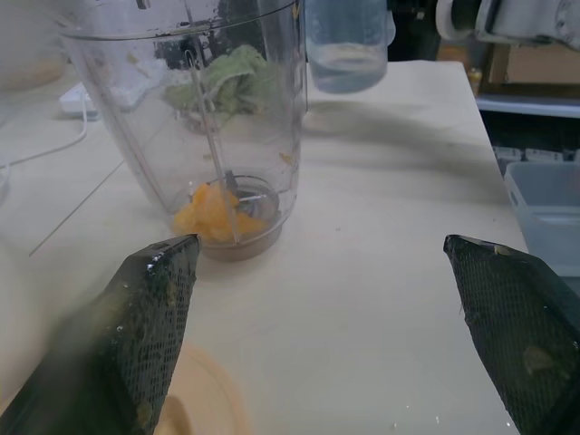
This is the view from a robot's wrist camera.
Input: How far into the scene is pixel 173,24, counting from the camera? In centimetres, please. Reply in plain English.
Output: The depth at pixel 173,24 is 14.1 centimeters.
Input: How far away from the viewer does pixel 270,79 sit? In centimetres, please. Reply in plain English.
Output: Judging by eye, pixel 270,79 is 18.3 centimeters from the camera.
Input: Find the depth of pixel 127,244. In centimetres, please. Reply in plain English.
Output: The camera is separated from pixel 127,244 by 28.7 centimeters.
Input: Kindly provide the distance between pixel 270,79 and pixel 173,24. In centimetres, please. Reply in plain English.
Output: The estimated distance from pixel 173,24 to pixel 270,79 is 5.6 centimeters.
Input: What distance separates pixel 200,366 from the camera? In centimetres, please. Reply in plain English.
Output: Pixel 200,366 is at a depth of 17.7 centimeters.
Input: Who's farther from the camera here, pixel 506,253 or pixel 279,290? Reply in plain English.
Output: From the camera's viewpoint, the farther of pixel 506,253 and pixel 279,290 is pixel 279,290.
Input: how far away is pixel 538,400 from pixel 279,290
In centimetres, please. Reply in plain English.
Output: The distance of pixel 279,290 from pixel 538,400 is about 18.8 centimeters.
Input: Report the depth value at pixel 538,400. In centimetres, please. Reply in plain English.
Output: Pixel 538,400 appears at a camera distance of 6.2 centimeters.
